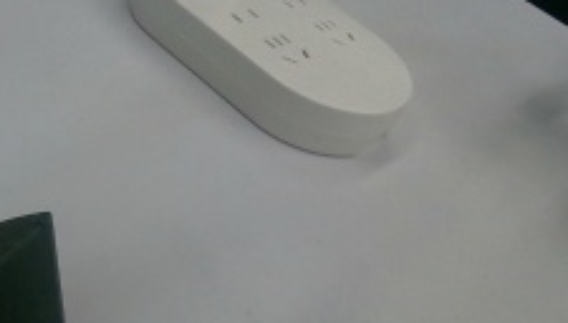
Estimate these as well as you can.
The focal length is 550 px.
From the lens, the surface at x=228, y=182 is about 9.7 inches away.
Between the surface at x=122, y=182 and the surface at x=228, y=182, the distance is 1.8 inches.
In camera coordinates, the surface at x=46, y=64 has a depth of 10.3 inches.
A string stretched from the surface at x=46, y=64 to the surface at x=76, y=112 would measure 1.4 inches.
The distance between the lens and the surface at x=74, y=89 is 10.0 inches.
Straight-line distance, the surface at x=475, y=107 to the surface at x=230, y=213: 8.5 inches.
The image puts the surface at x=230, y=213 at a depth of 9.2 inches.
